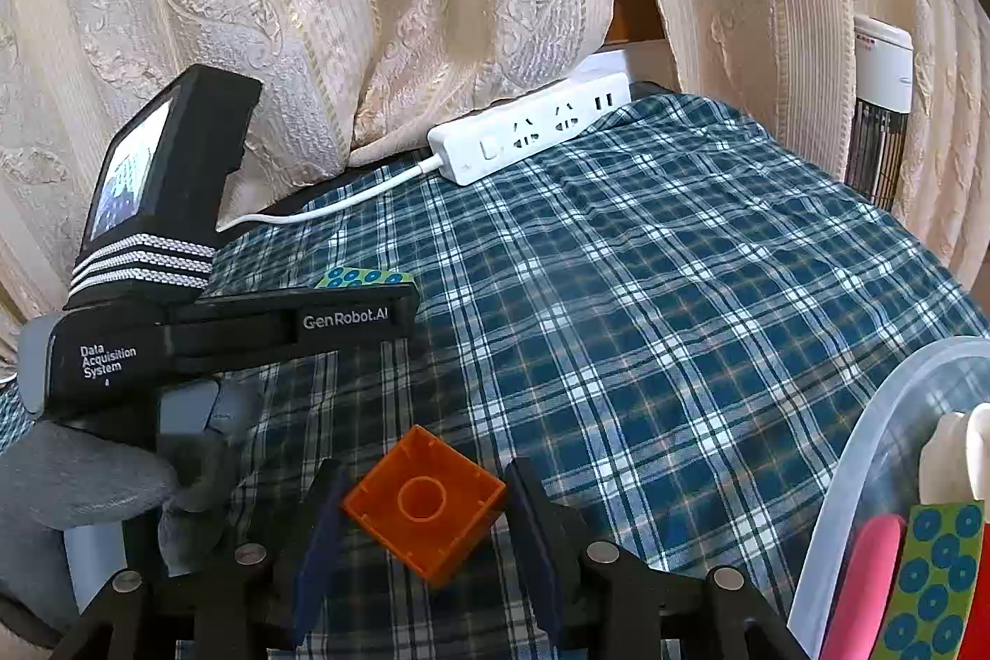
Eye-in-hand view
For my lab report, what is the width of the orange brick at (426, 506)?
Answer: 3.4 centimeters
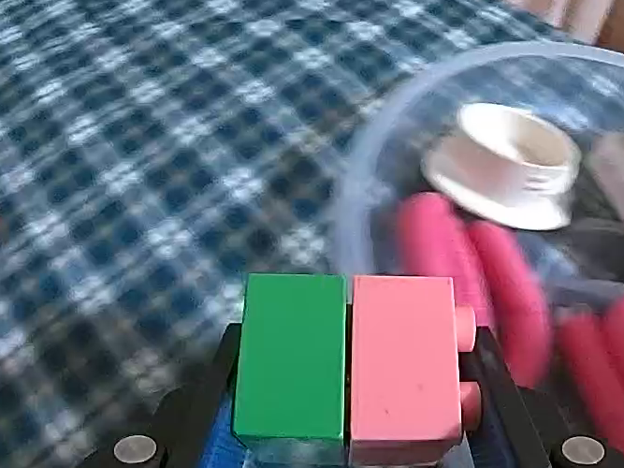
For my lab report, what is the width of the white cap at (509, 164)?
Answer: 5.8 centimeters
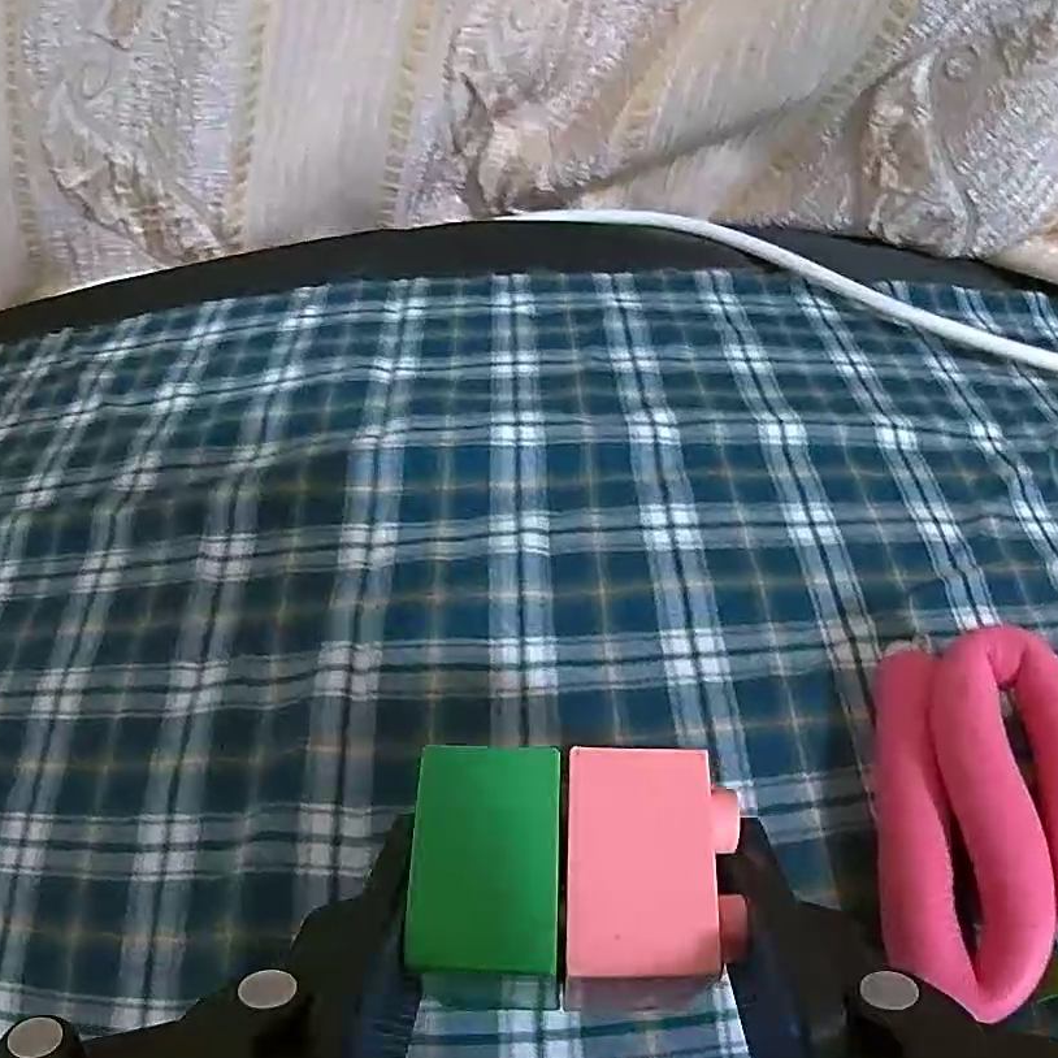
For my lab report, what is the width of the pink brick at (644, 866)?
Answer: 1.9 centimeters
